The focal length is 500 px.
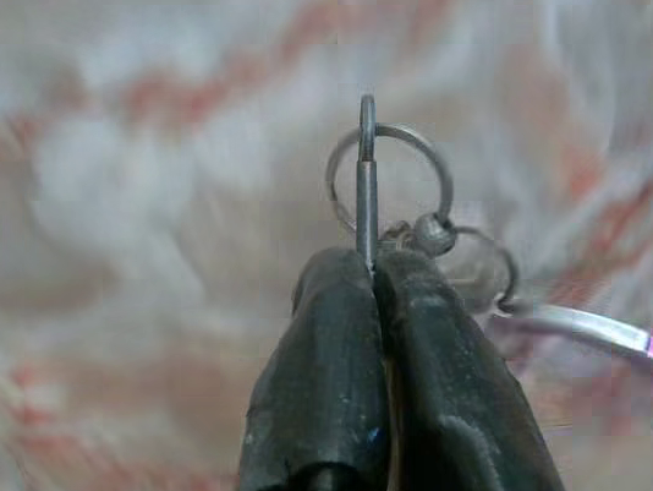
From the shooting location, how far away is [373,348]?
0.210 ft

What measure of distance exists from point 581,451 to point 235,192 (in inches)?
11.93

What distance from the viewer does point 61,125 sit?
0.544 feet

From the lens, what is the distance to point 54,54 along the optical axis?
15.5 centimetres

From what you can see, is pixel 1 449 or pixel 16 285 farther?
pixel 1 449

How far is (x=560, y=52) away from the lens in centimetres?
19.1

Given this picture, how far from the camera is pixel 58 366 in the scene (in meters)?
0.212

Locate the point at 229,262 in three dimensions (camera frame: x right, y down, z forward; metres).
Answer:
(-0.040, 0.007, 0.204)

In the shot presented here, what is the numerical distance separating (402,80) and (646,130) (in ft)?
0.395

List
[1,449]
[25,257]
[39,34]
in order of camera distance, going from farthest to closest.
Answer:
[1,449], [25,257], [39,34]

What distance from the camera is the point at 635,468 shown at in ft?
1.198

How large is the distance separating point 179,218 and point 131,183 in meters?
0.021

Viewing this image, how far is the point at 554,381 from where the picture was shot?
0.946 feet

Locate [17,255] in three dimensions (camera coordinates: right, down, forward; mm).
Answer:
(-115, 4, 185)

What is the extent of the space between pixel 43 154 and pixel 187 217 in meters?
0.052

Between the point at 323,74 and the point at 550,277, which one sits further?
the point at 550,277

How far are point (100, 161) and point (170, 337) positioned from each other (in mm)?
82

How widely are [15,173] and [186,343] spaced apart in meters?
0.095

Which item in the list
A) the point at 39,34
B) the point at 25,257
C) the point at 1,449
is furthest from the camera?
the point at 1,449

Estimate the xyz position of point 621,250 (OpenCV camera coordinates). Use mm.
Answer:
(152, 2, 249)

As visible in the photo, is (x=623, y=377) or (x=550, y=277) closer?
(x=550, y=277)

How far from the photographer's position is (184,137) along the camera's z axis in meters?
0.177

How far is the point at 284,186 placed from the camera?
19.3 centimetres
